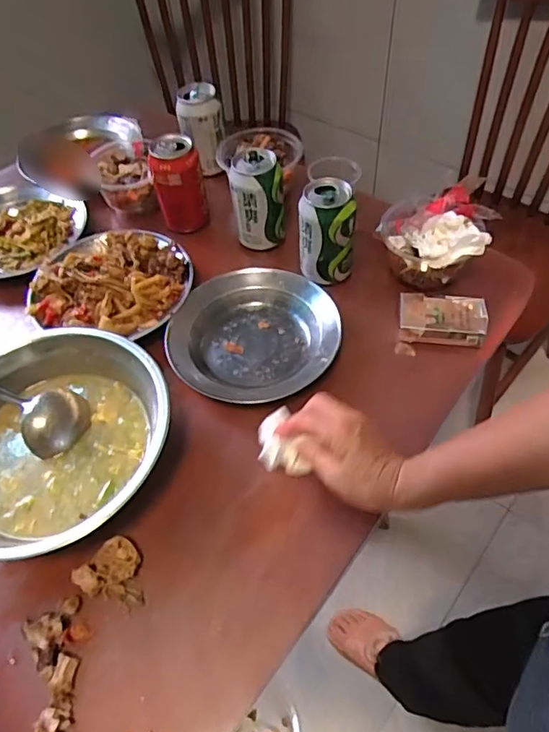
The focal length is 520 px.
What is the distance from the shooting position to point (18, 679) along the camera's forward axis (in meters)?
0.413

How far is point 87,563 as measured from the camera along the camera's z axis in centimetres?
44.4

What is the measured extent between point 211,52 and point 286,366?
1245mm

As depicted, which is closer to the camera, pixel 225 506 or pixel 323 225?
pixel 225 506

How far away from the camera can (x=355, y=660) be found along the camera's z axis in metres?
1.018

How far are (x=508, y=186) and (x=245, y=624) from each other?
1.265 m

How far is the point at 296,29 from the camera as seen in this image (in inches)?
54.73

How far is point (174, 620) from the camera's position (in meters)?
0.424

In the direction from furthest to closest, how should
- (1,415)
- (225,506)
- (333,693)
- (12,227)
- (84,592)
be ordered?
(333,693), (12,227), (1,415), (225,506), (84,592)

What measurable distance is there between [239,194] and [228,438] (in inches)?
11.62

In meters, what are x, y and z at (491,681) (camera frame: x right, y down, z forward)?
(0.240, 0.348, 0.562)

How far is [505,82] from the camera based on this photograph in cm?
113.0

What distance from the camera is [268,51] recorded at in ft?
4.736

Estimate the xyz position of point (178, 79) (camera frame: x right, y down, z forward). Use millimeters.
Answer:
(-281, -841, 1531)

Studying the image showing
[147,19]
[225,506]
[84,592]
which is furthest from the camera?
[147,19]

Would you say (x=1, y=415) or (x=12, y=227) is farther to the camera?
(x=12, y=227)

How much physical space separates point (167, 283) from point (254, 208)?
141 millimetres

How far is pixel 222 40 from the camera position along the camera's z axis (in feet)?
4.623

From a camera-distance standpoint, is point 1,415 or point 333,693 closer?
point 1,415

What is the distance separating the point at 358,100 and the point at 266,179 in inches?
41.37

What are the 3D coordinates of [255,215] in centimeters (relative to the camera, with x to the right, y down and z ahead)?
(-2.4, -18.7, 64.5)

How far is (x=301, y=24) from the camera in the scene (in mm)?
1373

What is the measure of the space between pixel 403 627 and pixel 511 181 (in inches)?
42.91
